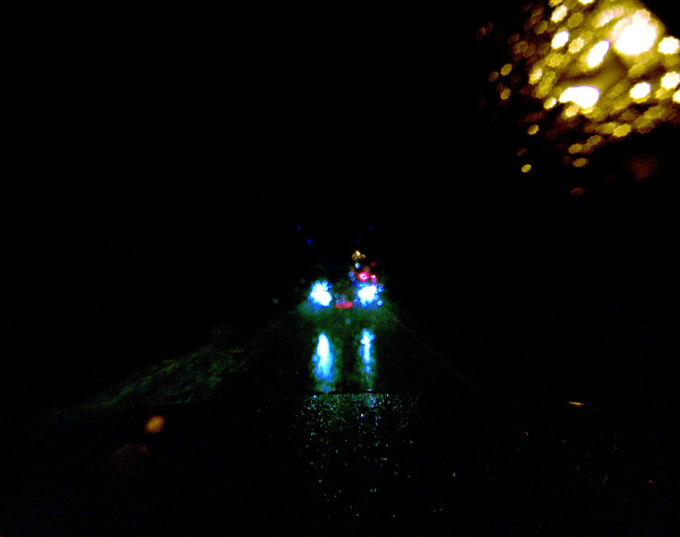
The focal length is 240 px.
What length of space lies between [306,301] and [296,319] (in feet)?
14.0

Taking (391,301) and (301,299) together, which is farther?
(301,299)

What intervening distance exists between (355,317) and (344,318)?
1.23 ft

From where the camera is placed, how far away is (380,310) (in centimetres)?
986

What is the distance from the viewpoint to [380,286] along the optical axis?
22.6m

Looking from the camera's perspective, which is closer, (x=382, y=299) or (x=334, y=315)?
(x=334, y=315)

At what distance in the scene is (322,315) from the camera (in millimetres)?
7659

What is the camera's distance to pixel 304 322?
26.3 feet

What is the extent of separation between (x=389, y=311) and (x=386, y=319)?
1729 millimetres

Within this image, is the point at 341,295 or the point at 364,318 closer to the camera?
the point at 341,295

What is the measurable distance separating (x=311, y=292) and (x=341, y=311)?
400 inches

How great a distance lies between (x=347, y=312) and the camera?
7.48m

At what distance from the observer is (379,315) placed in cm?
871

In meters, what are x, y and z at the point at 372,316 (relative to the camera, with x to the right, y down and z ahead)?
(1.11, 1.63, 8.53)

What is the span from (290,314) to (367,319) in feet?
10.3

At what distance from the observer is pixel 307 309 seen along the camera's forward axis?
10.7 meters

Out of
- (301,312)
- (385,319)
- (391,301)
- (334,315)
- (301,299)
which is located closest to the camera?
(334,315)

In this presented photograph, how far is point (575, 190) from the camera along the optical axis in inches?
400

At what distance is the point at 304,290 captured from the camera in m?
18.8

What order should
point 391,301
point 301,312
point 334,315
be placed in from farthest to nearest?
point 391,301 > point 301,312 > point 334,315

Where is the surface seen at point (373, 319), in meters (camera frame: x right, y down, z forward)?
(1.11, 1.64, 8.10)

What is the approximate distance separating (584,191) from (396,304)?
9278 millimetres

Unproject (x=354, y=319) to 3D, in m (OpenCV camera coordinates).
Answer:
(0.45, 1.63, 8.05)
